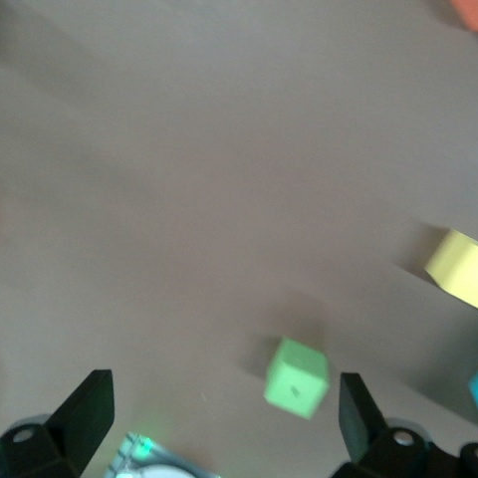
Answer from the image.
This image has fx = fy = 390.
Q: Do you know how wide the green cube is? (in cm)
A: 8.0
